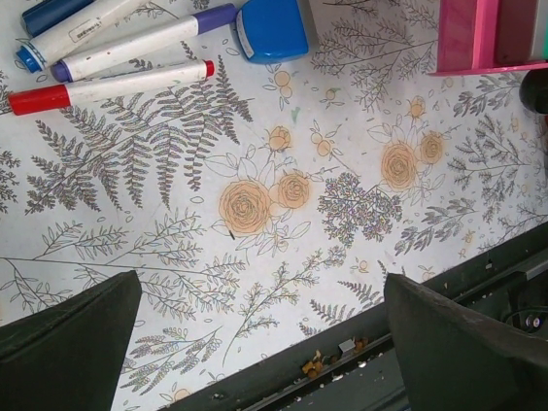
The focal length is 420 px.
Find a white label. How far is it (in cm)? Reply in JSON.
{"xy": [90, 25], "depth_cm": 23.8}
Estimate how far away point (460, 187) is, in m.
0.393
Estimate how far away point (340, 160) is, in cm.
33.3
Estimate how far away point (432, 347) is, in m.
0.107
